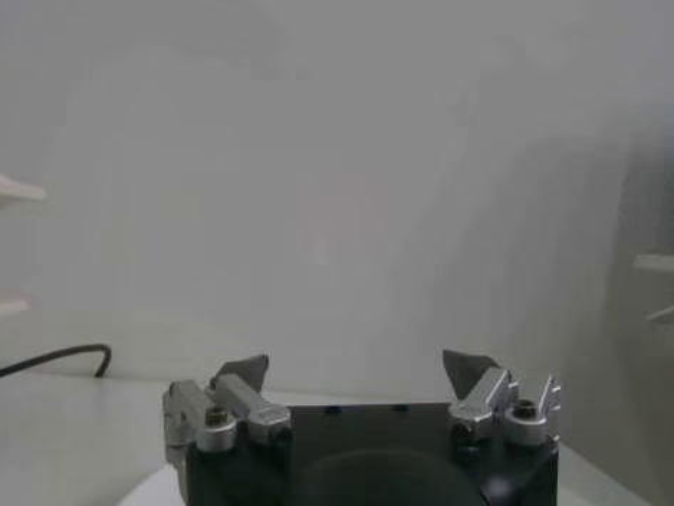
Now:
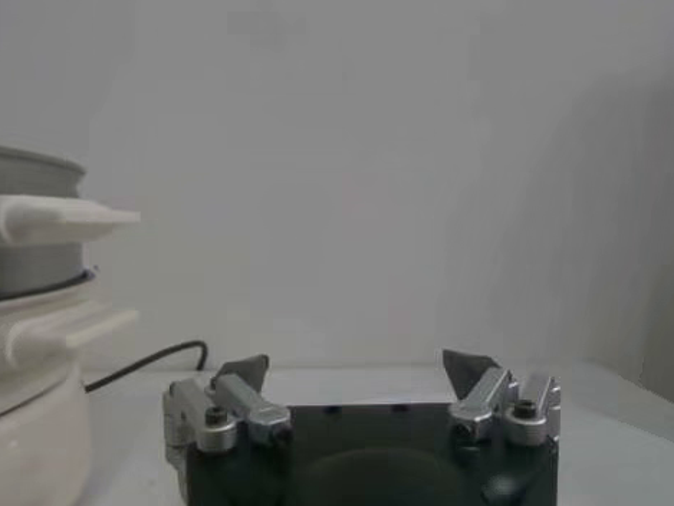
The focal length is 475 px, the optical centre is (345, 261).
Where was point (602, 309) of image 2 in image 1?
[522, 356]
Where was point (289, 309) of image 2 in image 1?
[209, 321]
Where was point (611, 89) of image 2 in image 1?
[552, 147]
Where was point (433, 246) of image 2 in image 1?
[368, 274]
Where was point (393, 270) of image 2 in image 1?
[324, 293]
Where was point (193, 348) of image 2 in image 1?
[93, 352]
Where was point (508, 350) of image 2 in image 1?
[429, 387]
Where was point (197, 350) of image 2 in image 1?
[99, 354]
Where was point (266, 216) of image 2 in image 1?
[198, 219]
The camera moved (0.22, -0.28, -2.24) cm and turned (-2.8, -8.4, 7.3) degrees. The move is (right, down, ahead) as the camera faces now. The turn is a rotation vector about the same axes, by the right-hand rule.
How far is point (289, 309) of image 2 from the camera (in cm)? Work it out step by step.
Match in image 1: (209, 321)
Lens distortion: small
Corrected for the turn = (209, 321) rotated by (2.8, 8.4, -7.3) degrees = (289, 308)
Parallax in y = 308 - 309 = -1 px, too small to triangulate
Depth by eye ≈ 58.5 cm
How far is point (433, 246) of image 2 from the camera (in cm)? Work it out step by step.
Match in image 1: (368, 274)
Lens distortion: small
Corrected for the turn = (368, 274) rotated by (2.8, 8.4, -7.3) degrees = (439, 243)
Parallax in x = 439 - 433 = 6 px, too small to triangulate
Depth by eye ≈ 58.6 cm
